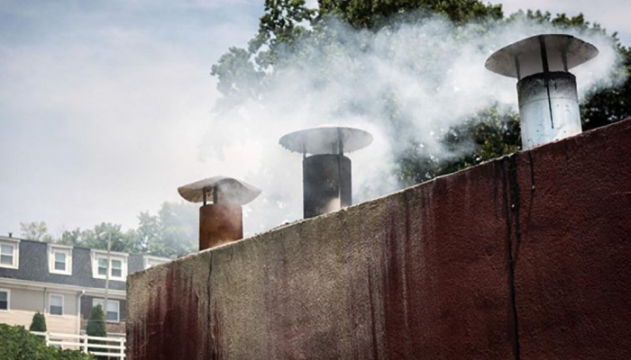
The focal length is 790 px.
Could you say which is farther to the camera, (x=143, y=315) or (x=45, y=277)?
(x=45, y=277)

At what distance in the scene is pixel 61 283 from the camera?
29016 millimetres

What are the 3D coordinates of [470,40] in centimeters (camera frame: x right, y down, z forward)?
(245, -221, 1246)

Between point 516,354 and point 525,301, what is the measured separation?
8.4 inches

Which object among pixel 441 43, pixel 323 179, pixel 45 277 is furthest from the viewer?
pixel 45 277

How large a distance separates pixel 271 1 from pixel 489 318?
1327 centimetres

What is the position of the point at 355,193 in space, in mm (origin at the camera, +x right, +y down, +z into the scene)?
(643, 224, 12680)

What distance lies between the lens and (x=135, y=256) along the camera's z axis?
3306cm

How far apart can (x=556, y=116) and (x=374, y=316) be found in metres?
1.41

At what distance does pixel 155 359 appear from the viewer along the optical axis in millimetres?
5836

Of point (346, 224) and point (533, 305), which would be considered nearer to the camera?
point (533, 305)

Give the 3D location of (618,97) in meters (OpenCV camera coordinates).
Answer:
(5.25, -1.43, 13.69)

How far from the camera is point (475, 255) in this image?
134 inches

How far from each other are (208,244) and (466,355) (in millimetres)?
3135

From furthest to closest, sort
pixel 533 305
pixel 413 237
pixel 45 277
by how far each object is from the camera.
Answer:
pixel 45 277 → pixel 413 237 → pixel 533 305

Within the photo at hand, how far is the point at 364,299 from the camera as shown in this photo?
158 inches

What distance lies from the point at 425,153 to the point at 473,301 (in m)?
9.86

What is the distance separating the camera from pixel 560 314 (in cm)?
301

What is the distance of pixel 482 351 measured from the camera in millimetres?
3312

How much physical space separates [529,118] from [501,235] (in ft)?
3.74

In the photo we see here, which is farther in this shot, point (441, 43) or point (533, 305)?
point (441, 43)

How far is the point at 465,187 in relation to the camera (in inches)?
138

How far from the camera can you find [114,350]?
22.2m
